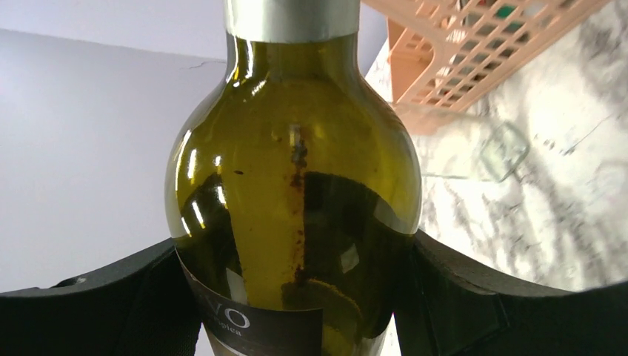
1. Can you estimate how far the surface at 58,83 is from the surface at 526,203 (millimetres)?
I'd say 871 mm.
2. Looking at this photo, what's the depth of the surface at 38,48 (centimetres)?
It's roughly 69.3 cm from the lens.
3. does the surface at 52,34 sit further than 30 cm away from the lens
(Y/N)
Y
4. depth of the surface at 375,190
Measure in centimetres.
The depth is 7.4 cm.
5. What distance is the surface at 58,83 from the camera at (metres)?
Roughly 0.677 m.
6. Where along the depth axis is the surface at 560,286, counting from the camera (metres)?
Looks like 0.263 m.
